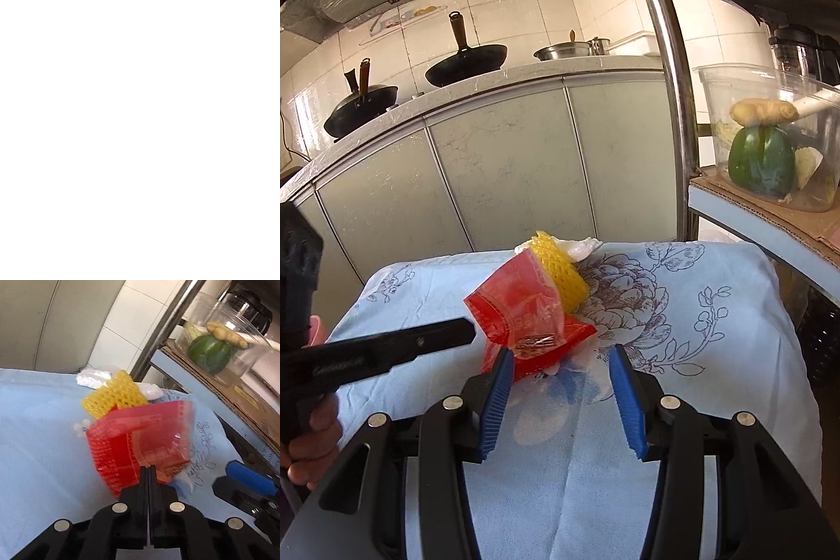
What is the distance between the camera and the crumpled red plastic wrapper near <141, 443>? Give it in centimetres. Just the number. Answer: 13.3
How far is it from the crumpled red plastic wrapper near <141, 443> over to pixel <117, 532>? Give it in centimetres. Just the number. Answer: 7.3
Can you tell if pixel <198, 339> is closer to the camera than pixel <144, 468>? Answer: No
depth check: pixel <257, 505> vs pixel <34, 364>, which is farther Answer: pixel <34, 364>
